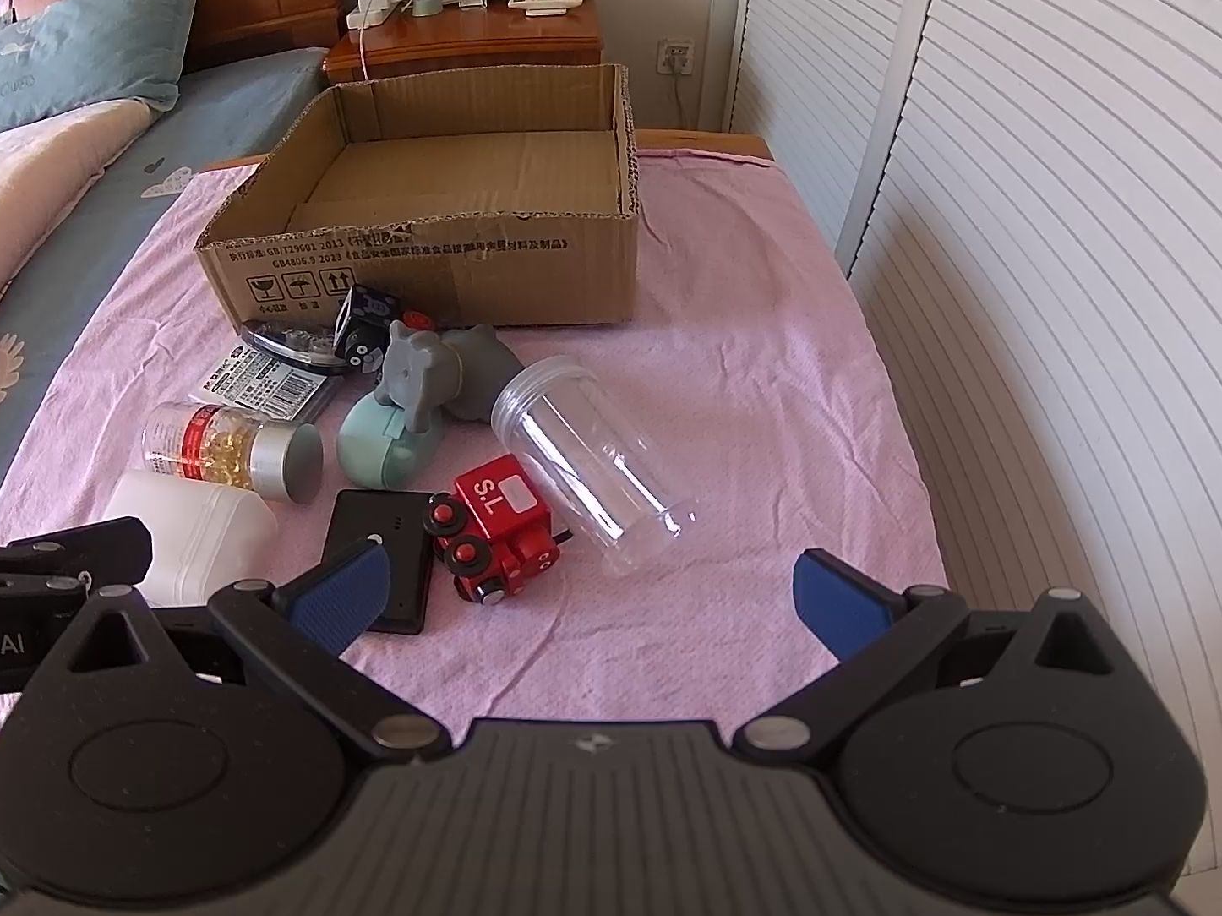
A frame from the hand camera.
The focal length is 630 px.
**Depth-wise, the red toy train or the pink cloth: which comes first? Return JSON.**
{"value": "red toy train"}

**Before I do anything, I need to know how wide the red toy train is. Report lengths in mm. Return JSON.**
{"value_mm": 48}

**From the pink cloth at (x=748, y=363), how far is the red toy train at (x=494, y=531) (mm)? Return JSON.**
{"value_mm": 176}

